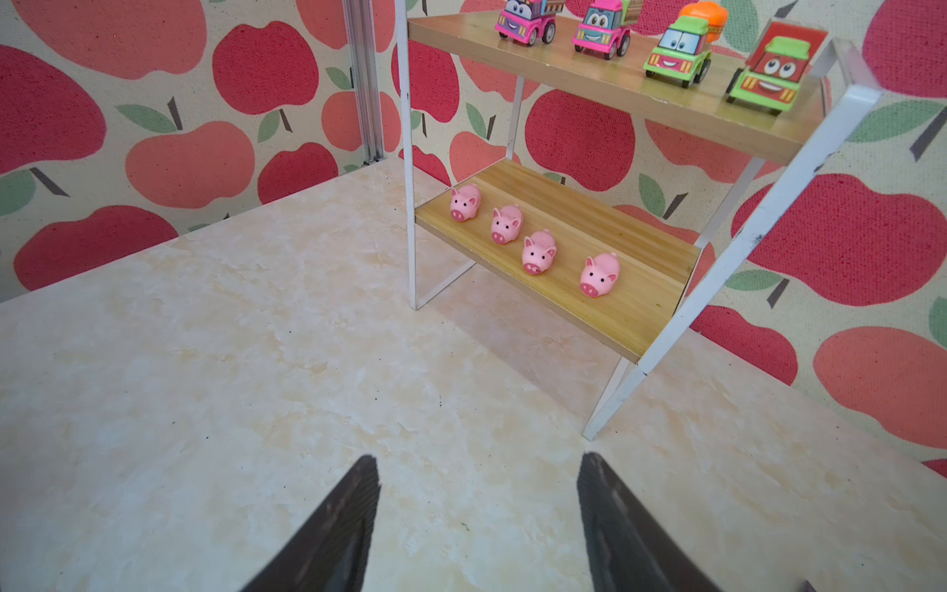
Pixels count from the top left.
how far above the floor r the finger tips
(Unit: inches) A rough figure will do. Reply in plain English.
The drop is 11 inches.
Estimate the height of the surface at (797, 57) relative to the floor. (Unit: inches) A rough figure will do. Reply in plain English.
It's 14 inches up.
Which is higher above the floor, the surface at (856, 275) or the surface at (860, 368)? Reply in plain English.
It's the surface at (856, 275).
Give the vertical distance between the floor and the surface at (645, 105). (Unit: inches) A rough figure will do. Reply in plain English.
Its height is 13 inches.
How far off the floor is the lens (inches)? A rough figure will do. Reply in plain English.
The camera is at 15 inches.
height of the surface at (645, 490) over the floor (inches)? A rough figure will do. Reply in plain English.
Its height is 0 inches.
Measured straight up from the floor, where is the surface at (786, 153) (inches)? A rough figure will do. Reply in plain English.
It's 13 inches up.
